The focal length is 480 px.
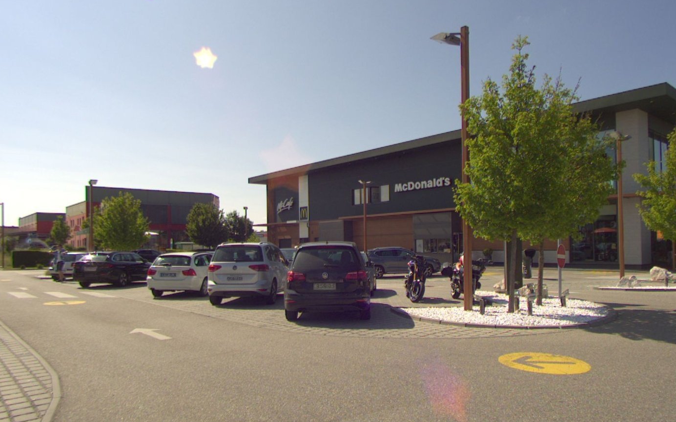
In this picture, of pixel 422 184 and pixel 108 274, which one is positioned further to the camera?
pixel 422 184

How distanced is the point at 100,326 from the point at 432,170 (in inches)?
1256

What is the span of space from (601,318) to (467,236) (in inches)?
114

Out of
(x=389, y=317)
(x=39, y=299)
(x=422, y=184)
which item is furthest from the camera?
(x=422, y=184)

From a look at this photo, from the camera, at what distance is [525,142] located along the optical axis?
353 inches

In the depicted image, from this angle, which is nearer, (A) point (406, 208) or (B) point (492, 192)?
(B) point (492, 192)

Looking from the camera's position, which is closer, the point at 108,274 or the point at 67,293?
the point at 67,293

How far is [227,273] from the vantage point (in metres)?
12.4

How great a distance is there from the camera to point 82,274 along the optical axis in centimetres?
1904

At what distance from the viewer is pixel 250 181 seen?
55272mm

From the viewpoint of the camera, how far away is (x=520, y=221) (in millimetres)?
9337

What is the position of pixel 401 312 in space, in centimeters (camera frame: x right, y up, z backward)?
(136, -207, -1027)

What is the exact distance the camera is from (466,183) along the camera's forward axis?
9.85m

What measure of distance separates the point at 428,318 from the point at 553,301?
3894 millimetres

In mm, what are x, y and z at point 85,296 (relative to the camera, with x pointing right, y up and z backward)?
(-7944, -2595, -14881)

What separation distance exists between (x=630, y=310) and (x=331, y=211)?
3745 centimetres

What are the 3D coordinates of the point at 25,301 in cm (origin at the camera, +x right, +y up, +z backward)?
(-900, -249, -1353)

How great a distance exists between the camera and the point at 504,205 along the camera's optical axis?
9357 millimetres

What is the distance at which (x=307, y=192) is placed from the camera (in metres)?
50.1

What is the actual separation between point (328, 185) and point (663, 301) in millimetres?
36840

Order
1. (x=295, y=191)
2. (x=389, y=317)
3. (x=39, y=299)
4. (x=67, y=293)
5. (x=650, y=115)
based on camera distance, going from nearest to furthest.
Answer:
(x=389, y=317)
(x=39, y=299)
(x=67, y=293)
(x=650, y=115)
(x=295, y=191)

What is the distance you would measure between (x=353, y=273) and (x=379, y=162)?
3366cm

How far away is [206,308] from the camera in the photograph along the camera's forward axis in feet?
39.2
